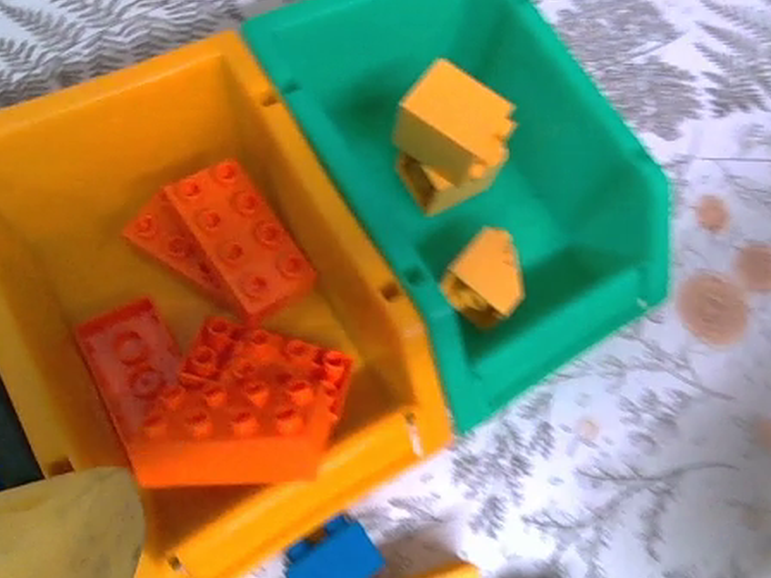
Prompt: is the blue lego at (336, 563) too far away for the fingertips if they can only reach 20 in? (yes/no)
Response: no

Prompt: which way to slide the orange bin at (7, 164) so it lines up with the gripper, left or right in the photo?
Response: right

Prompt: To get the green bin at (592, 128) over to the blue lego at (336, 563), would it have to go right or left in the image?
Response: left

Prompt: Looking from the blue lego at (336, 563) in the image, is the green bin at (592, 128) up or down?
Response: up

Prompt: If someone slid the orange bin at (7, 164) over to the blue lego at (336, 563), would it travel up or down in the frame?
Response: down

